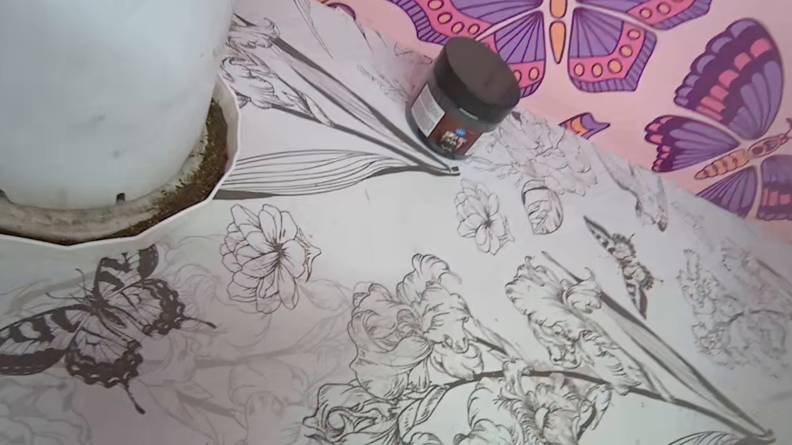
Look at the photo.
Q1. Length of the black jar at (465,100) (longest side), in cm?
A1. 9

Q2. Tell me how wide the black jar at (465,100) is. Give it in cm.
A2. 6

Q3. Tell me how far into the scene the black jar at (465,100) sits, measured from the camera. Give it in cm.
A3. 31

